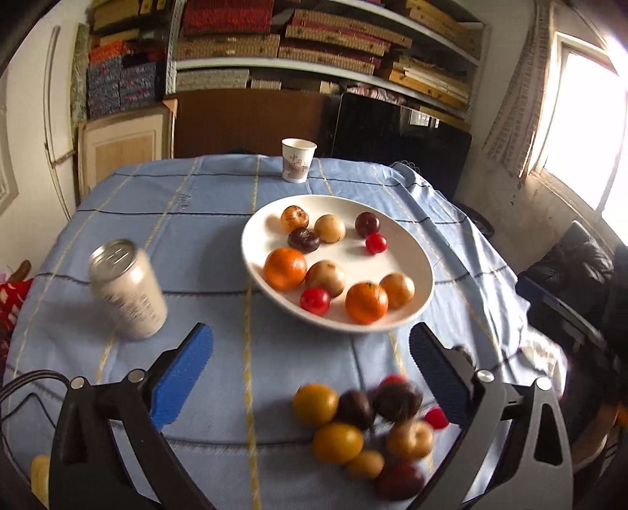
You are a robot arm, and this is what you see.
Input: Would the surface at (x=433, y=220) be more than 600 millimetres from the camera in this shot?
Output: no
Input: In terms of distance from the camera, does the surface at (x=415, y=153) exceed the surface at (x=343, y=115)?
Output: yes
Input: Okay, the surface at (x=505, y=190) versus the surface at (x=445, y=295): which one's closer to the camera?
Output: the surface at (x=445, y=295)
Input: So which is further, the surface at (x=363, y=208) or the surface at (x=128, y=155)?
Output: the surface at (x=128, y=155)
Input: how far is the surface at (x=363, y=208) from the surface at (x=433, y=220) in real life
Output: 205 millimetres
